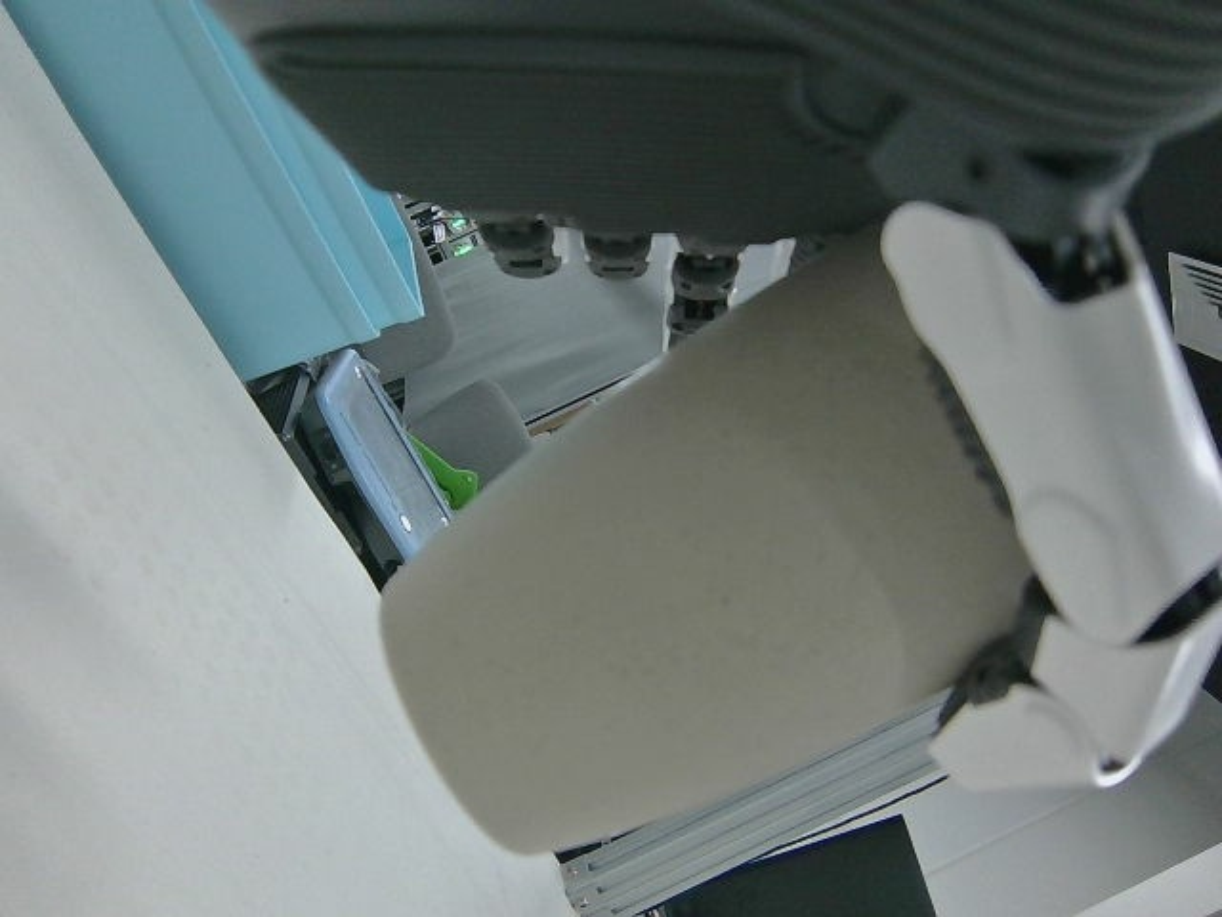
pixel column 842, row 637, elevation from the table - 206 millimetres.
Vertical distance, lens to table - 189 millimetres.
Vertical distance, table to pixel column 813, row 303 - 222 millimetres.
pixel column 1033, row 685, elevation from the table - 222 millimetres.
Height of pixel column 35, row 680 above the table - 0 millimetres.
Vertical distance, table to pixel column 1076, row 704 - 224 millimetres.
